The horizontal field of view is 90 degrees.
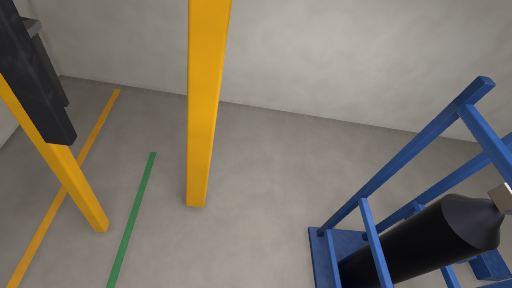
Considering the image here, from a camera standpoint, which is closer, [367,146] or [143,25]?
[143,25]

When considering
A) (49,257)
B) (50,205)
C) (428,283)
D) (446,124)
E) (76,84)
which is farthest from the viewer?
(76,84)

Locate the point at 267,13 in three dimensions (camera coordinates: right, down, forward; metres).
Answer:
(0.118, -1.340, 2.654)

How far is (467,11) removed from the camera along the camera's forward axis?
2635 millimetres

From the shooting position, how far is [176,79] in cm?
328.6

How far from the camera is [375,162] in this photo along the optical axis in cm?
345.3

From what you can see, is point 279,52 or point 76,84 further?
point 76,84

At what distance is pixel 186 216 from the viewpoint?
245.8 centimetres

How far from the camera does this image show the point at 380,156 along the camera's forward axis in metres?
3.547

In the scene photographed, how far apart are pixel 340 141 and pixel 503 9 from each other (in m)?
2.112

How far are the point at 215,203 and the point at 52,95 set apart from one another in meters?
2.275

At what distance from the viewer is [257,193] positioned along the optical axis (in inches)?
109.34

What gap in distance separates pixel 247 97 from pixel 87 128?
1.917 metres

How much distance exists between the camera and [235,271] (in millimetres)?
2247

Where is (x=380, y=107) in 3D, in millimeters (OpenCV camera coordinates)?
(1756, -515, 3646)

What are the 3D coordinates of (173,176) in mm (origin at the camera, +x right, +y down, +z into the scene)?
(-859, 339, 2693)

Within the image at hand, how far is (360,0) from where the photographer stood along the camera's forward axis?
100.62 inches

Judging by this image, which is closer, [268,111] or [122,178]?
[122,178]

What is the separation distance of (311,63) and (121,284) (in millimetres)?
2894

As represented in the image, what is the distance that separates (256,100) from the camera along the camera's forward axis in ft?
11.652

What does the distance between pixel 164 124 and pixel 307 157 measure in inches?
70.77

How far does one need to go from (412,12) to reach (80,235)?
12.330 ft

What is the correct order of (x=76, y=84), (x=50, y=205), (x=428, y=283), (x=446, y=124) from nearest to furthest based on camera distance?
(x=446, y=124) < (x=50, y=205) < (x=428, y=283) < (x=76, y=84)
